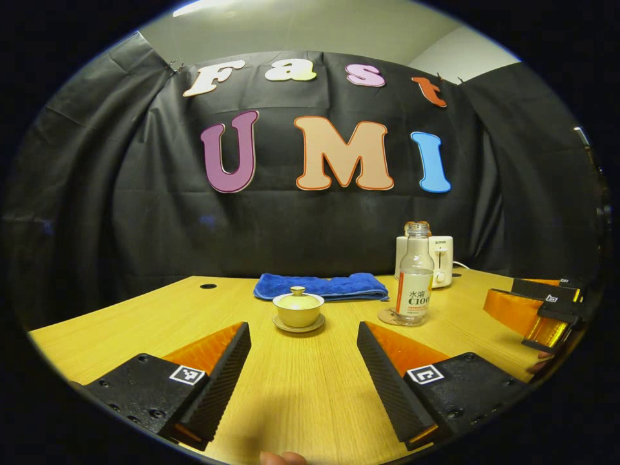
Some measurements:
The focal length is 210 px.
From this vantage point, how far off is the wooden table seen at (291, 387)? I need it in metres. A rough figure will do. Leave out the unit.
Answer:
0.16
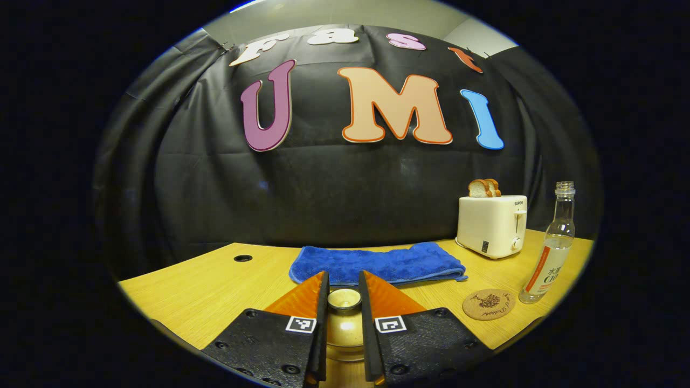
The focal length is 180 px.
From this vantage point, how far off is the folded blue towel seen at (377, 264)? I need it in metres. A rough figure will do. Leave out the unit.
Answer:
0.30
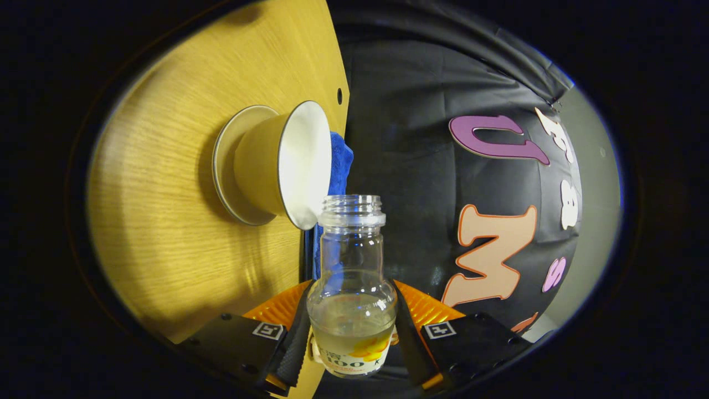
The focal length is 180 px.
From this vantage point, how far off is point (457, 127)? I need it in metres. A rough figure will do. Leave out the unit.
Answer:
0.44
